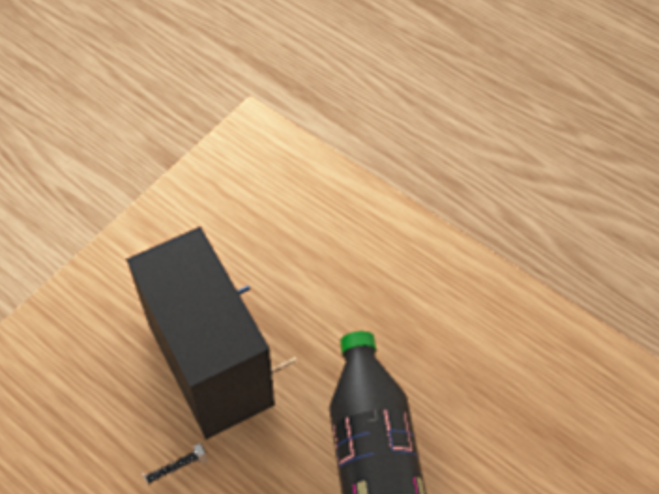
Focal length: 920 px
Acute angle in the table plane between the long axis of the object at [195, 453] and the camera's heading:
60°
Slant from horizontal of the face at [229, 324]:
0°
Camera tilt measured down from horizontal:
59°
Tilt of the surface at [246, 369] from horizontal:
89°
